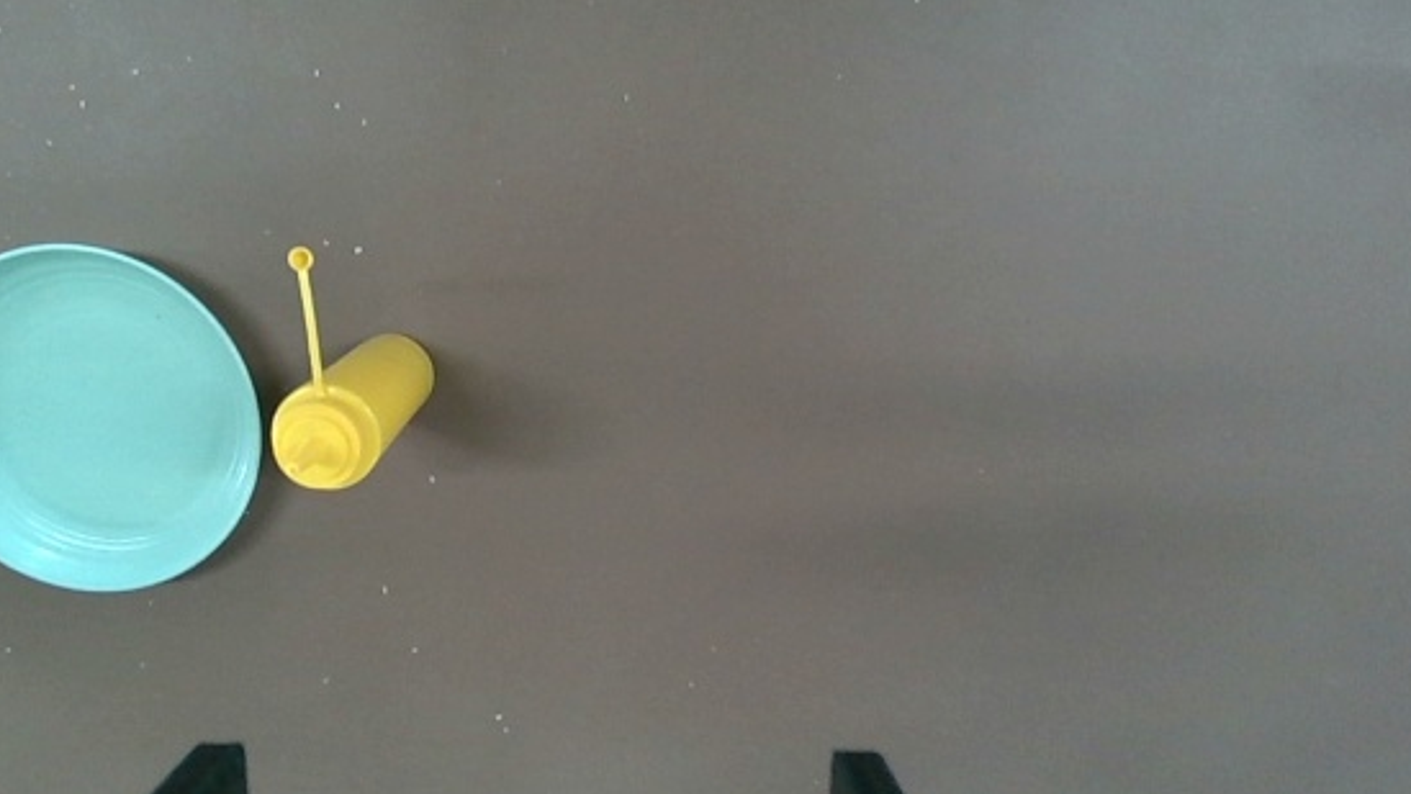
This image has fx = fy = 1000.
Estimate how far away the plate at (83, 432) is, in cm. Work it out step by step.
Physical size ≈ 19.7 cm
Edges: (82, 247), (82, 589)
Size in pixels = 589 - 247 = 342 px
Distance = focal length × physical size / size in pixels = 1000 × 19.7 / 342 = 57.6 cm
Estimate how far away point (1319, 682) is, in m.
0.61
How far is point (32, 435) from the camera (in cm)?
56.8
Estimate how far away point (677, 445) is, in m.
0.57
